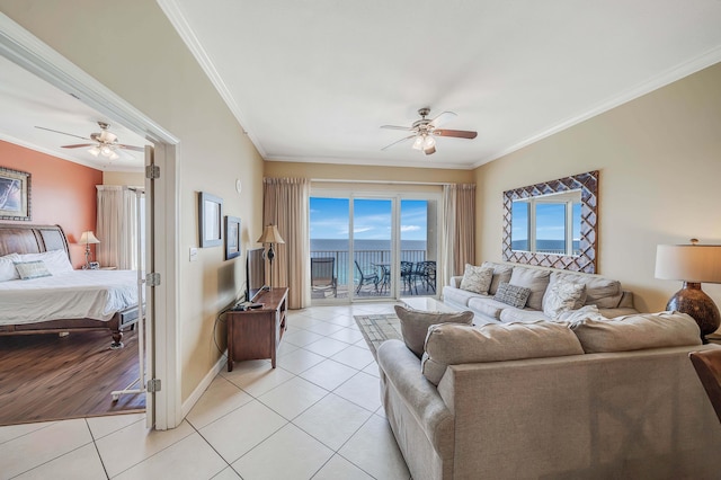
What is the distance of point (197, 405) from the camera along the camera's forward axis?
221 centimetres

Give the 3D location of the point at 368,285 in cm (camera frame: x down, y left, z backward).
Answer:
(99, -18, -588)

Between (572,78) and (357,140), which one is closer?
(572,78)

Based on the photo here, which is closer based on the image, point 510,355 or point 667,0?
point 510,355

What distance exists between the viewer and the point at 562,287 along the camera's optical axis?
3020 millimetres

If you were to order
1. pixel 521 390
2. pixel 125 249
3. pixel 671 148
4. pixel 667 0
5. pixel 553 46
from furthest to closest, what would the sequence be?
pixel 125 249 → pixel 671 148 → pixel 553 46 → pixel 667 0 → pixel 521 390

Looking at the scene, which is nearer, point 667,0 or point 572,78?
point 667,0

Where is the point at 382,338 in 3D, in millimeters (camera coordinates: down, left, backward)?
(1309, -292, -3594)

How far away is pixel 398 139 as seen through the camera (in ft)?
13.6

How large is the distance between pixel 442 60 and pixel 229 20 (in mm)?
1641

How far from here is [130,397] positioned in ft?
7.50

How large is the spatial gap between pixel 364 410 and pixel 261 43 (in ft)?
9.77

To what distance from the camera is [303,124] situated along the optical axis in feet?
11.8

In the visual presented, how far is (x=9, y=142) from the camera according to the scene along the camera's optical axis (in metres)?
3.90

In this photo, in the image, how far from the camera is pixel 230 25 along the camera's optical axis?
192 centimetres

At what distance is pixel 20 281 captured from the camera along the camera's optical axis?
3.55m

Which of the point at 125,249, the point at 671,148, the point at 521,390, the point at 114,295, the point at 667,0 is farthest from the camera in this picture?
the point at 125,249

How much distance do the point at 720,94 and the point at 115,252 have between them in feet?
28.2

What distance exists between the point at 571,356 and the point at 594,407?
0.82ft

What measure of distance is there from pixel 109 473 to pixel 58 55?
2.14 metres

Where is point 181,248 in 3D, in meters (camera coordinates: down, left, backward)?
(0.06, 1.33, -2.01)

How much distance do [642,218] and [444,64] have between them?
2490mm

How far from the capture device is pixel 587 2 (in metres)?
1.70
